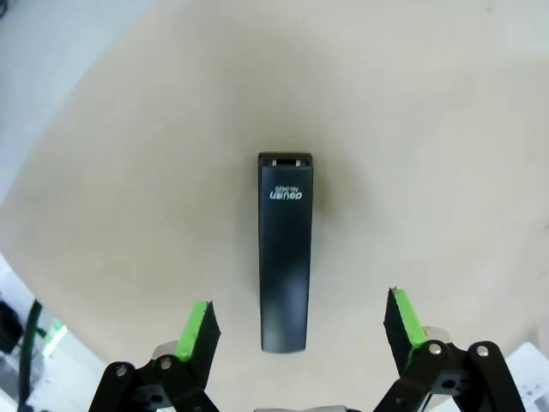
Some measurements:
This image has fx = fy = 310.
Need depth of the stapler @ column 285, row 253 from the camera. A rough figure will do. Tell me briefly. Maybe 166 mm.
Need depth of the surface at column 524, row 75 from the camera. A rough figure will do. Tell me briefly. Maybe 164 mm.
Need depth of the surface at column 86, row 66 from the camera. A rough figure will do. Tell me briefly. Maybe 163 mm.
Need depth of the surface at column 389, row 279 from the camera. A rough figure will do. Tell me briefly. Maybe 226 mm.
Need depth of the surface at column 390, row 216 from the camera. A rough figure will do. Tell me briefly. Maybe 207 mm.
